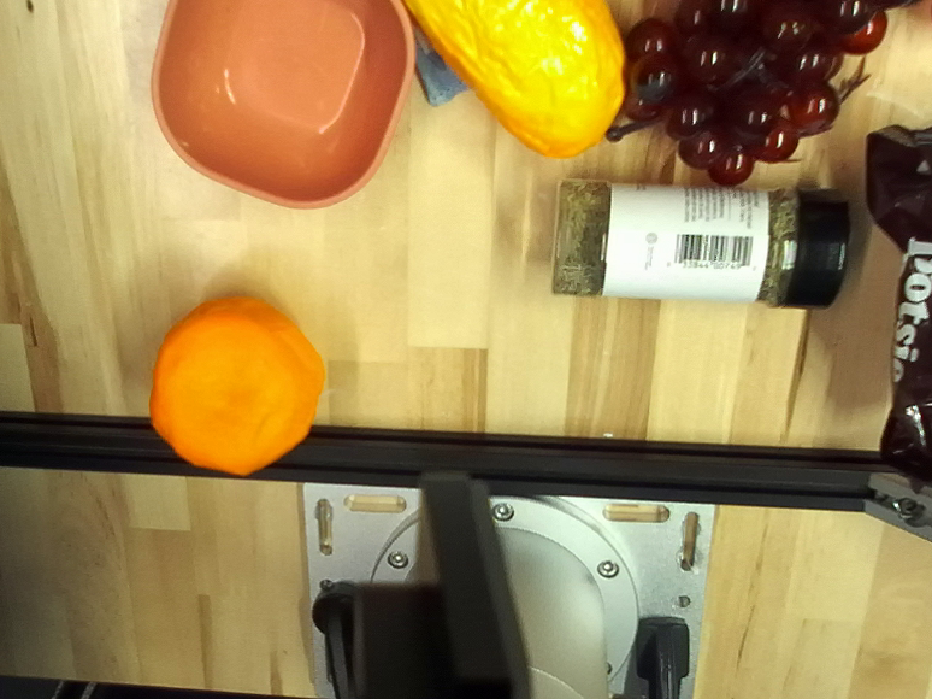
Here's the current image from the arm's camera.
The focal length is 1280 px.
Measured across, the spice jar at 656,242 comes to 0.04m.
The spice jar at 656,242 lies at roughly 0.47m from the camera.
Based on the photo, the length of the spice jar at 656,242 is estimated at 0.11m.
